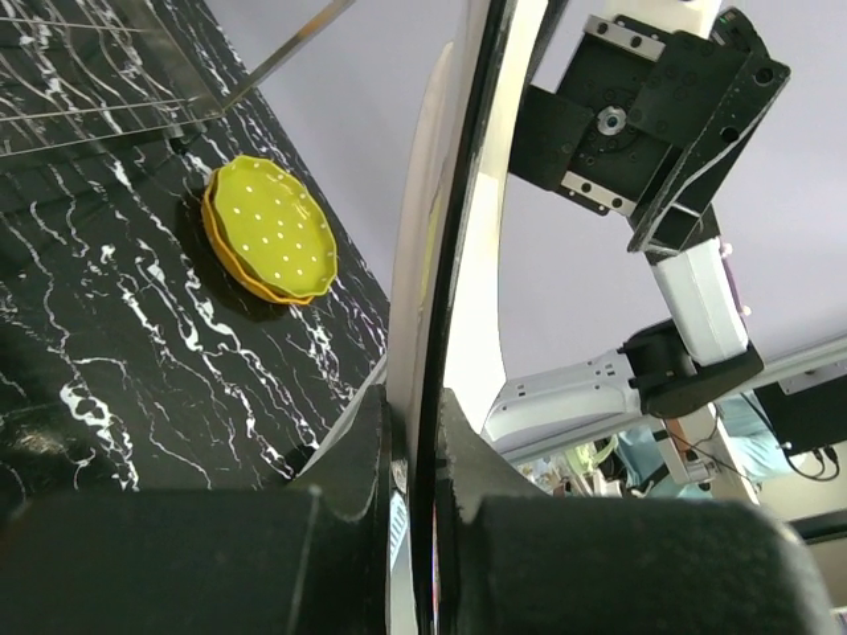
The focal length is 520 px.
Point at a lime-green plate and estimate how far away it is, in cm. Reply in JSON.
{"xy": [274, 228], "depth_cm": 65.8}
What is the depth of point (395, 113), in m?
0.83
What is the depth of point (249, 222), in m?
0.62
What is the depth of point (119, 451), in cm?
39.8
